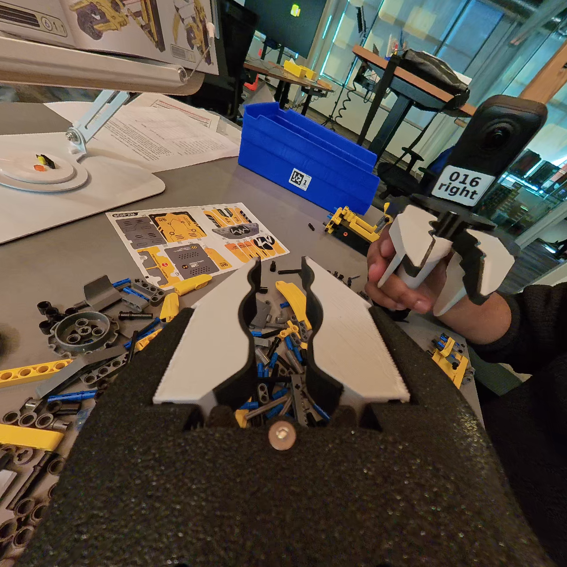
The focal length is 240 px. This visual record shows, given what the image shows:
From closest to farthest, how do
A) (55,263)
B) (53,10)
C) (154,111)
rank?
(53,10)
(55,263)
(154,111)

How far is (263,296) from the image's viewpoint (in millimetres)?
275

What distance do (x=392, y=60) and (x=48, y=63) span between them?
5.465 ft

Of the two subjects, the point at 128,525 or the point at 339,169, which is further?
the point at 339,169

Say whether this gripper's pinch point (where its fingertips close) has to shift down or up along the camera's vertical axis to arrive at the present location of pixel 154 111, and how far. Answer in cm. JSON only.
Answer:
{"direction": "up", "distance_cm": 36.1}

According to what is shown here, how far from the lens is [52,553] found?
0.040 m

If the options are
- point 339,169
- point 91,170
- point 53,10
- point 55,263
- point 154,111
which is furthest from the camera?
point 154,111

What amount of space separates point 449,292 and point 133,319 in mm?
246

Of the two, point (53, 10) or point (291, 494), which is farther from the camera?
point (53, 10)

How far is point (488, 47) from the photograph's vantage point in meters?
4.544

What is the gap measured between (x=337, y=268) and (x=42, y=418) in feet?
1.114

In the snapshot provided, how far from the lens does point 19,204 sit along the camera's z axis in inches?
9.10

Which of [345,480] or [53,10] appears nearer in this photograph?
[345,480]

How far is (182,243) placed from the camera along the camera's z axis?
283mm

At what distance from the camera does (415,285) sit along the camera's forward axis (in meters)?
0.222

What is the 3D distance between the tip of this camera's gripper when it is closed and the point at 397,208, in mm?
103

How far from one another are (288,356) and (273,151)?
1.312ft

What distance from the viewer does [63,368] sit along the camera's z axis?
150 millimetres

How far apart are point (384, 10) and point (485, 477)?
25.503 ft

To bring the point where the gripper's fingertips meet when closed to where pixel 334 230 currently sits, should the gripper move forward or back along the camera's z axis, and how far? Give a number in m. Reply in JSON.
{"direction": "forward", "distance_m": 0.276}

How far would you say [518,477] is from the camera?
253 millimetres

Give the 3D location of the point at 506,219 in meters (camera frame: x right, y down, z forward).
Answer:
(3.985, -1.149, 4.255)

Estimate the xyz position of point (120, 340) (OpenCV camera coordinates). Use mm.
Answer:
(-127, 45, 185)

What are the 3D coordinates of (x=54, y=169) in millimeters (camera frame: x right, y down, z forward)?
(-259, -129, 269)

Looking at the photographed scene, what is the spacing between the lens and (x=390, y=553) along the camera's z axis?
38 millimetres

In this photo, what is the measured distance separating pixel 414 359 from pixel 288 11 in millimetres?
6791

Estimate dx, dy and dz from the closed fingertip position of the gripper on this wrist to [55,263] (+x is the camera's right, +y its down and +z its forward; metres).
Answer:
(-0.200, -0.003, 0.056)
